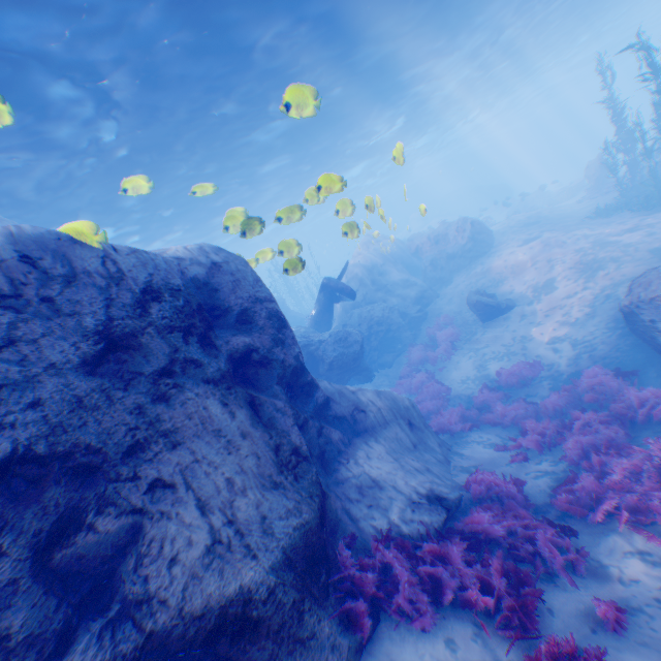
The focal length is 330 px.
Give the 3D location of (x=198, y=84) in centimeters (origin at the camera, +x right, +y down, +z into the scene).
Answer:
(-486, -909, 1220)

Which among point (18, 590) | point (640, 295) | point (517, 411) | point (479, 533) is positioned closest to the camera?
point (18, 590)

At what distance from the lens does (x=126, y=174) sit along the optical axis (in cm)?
1549

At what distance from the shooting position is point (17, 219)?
1469 cm

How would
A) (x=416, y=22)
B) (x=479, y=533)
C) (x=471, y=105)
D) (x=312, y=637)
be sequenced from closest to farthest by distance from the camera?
(x=312, y=637) → (x=479, y=533) → (x=416, y=22) → (x=471, y=105)

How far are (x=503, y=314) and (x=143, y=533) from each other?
627 inches

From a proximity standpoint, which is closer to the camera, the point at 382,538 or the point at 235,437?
the point at 235,437

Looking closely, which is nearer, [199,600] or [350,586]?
[199,600]

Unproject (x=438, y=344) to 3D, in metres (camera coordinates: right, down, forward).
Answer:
(5.52, 0.71, 16.91)

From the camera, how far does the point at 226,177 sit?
21469 millimetres

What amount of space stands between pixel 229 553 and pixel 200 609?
0.58 m

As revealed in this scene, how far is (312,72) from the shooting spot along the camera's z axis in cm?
1504

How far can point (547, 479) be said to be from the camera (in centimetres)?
710

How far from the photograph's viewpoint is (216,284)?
6.41m

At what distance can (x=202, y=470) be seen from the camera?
4.35 meters

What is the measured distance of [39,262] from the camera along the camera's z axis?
4.29 meters

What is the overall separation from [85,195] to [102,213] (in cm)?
260

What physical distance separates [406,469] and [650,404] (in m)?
5.73

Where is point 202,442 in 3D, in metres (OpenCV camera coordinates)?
(-1.75, 1.54, 4.54)

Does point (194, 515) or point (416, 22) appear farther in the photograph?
point (416, 22)

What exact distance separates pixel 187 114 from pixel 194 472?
1468 cm

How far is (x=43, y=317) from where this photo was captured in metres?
4.08

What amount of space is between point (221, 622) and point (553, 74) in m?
57.0
